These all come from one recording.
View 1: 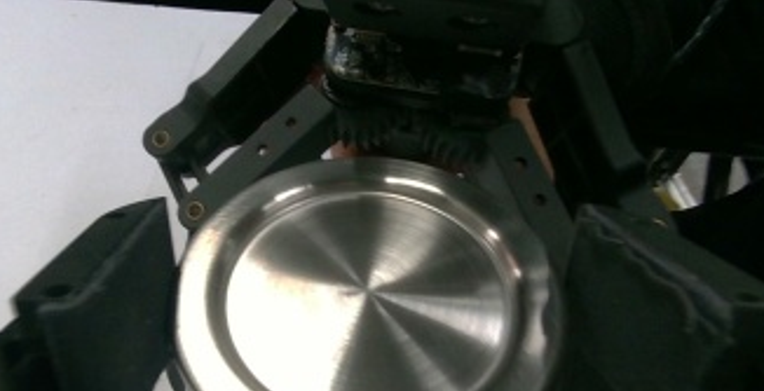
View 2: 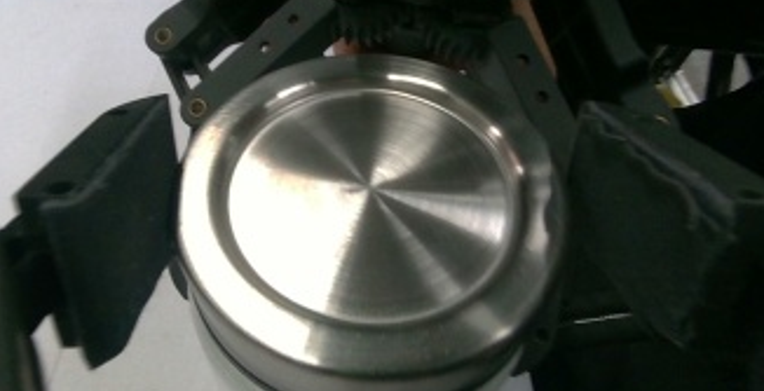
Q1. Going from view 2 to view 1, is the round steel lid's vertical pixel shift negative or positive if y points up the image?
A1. negative

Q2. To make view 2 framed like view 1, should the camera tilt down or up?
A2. up

